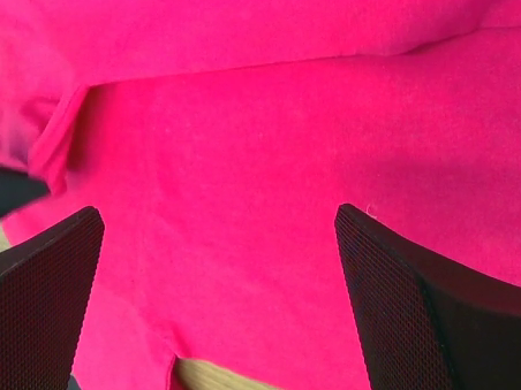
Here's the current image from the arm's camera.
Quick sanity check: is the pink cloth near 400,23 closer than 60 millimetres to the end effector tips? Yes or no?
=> no
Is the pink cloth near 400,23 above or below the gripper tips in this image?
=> above
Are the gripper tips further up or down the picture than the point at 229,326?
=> up
